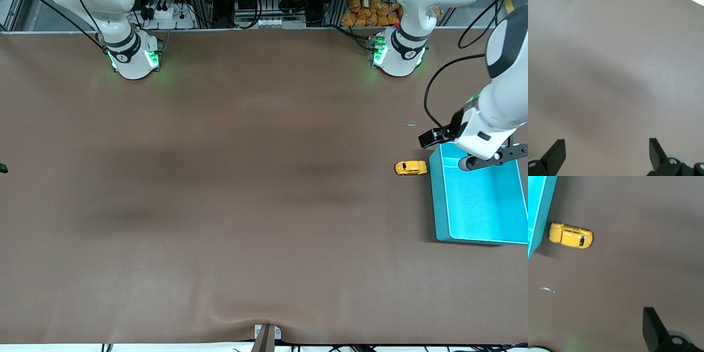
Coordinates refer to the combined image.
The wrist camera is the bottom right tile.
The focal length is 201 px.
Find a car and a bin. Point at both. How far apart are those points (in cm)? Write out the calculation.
Car: pixel (571, 235), depth ≈ 47.2 cm
Bin: pixel (552, 183), depth ≈ 42.5 cm
Gap in the image plane ≈ 11.4 cm
Depth gap = 47.2 - 42.5 = 4.7 cm
Distance = √(gap in the image plane² + depth gap²) = √(11.4² + 4.7²) = 12.3 cm
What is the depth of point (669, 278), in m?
0.514
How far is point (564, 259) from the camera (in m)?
0.529
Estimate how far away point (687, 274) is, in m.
0.506
